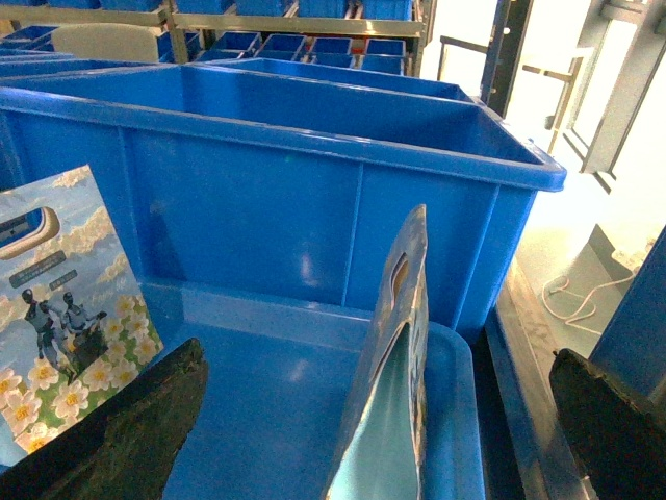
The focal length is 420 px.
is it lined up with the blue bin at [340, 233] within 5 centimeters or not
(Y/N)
N
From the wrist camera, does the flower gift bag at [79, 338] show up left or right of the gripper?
Left
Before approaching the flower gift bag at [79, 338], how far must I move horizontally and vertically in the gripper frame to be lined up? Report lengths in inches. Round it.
7 inches to the left, 4 inches down
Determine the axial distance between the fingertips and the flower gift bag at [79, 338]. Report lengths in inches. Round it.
Approximately 5 inches
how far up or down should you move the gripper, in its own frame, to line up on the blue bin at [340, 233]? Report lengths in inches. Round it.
3 inches down
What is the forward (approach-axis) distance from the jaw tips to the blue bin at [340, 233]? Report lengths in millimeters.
Approximately 224 millimeters
